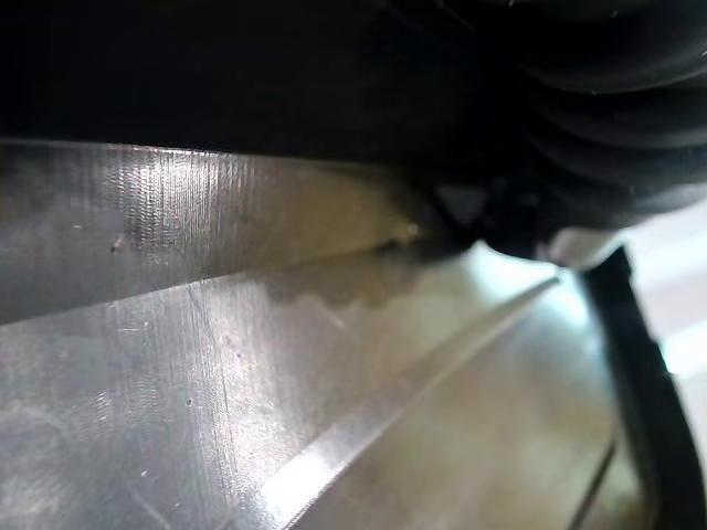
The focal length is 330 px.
Is distance camera to the spot at pixel (x=344, y=103) smaller than 5cm?
=> no
Compare the depth of the spot at pixel (x=119, y=25) and the spot at pixel (x=267, y=224). Which is farther?
=> spot at pixel (x=267, y=224)
which is nearer, the spot at pixel (x=96, y=248) or the spot at pixel (x=331, y=454)
=> spot at pixel (x=96, y=248)
